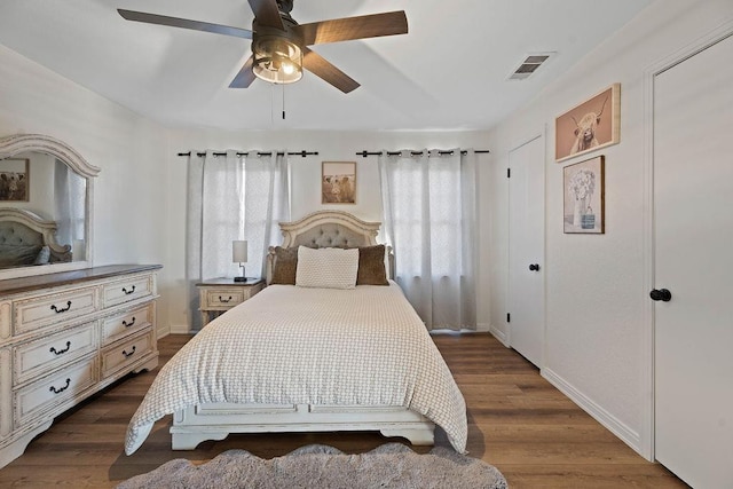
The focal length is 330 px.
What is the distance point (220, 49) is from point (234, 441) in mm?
2555

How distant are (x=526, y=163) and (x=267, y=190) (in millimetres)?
2881

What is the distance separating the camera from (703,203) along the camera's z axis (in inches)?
61.4

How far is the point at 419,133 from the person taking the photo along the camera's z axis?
4113mm

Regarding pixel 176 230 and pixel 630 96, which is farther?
pixel 176 230

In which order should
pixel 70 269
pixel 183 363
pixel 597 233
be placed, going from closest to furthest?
pixel 183 363 → pixel 597 233 → pixel 70 269

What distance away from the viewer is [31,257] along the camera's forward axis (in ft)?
7.84

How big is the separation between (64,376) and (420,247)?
3.33 metres

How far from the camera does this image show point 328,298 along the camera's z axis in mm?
2674

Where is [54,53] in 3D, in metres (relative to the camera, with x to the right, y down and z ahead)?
(-2.21, -1.36, 2.34)

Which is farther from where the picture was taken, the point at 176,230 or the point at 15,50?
the point at 176,230

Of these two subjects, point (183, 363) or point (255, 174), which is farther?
point (255, 174)

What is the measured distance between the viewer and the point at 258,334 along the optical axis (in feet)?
6.16

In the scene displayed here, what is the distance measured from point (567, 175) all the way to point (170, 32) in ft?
9.75

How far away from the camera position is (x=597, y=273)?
7.42 ft

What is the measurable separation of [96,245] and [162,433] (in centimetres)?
194

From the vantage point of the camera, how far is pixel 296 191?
4.09m

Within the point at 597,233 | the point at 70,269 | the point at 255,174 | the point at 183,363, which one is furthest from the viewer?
the point at 255,174

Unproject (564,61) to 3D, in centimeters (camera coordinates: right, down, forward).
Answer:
(146, -136, 245)

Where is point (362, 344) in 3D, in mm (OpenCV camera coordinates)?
(-22, 559, 1855)

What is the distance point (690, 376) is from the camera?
1.62 meters

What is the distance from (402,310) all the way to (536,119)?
2217mm

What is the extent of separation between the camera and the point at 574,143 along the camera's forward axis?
249 cm
